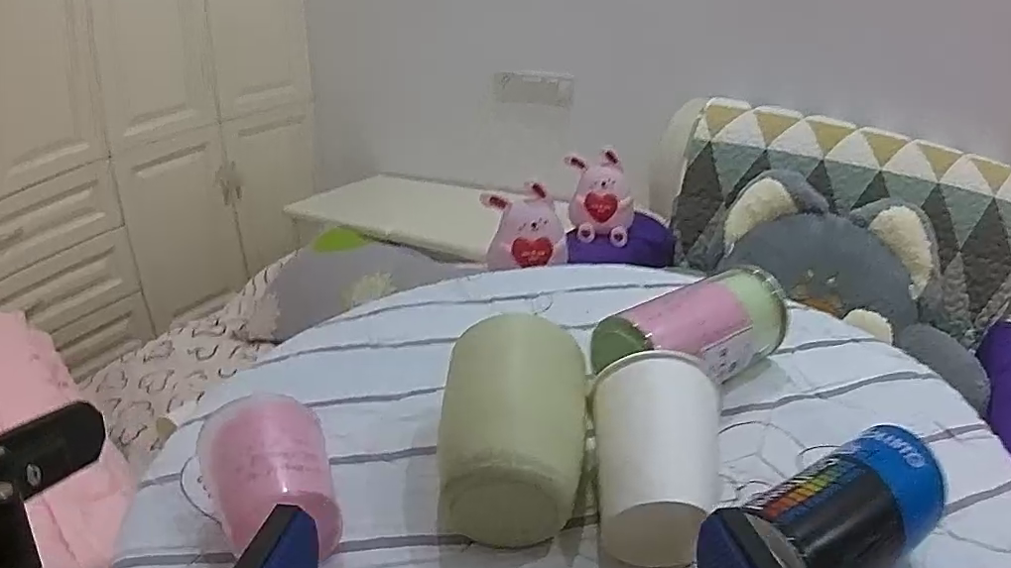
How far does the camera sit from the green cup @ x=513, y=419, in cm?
27.9 centimetres
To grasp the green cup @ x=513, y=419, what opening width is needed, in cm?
7.0 centimetres
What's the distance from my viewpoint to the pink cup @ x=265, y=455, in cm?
26.5 centimetres
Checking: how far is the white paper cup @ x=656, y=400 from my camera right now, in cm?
28.4 centimetres
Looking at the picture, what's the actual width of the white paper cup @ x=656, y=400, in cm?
5.6 centimetres
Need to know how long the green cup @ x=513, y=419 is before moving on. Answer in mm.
122 millimetres
